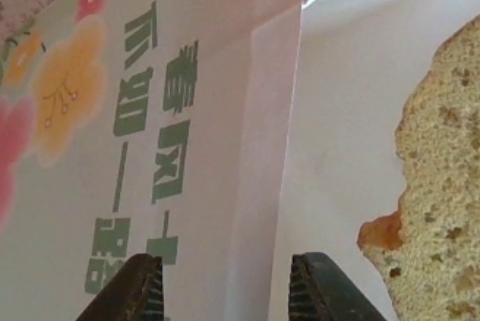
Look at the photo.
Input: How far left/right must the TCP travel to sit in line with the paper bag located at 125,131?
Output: left 1.2 inches
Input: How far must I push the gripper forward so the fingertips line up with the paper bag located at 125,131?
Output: about 2.9 inches
